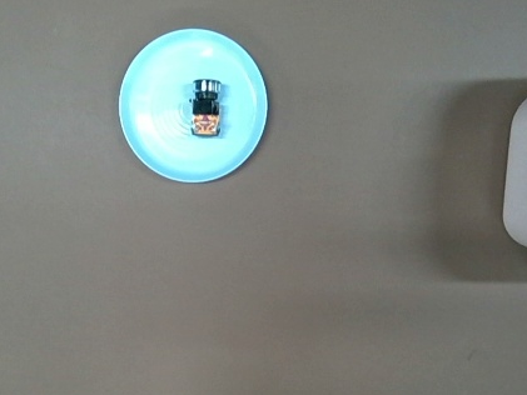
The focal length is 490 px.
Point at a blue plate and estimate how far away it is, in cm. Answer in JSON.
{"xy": [155, 96], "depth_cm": 61.0}
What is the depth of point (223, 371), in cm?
68.1
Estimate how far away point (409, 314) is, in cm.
65.4
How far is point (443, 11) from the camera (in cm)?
58.6
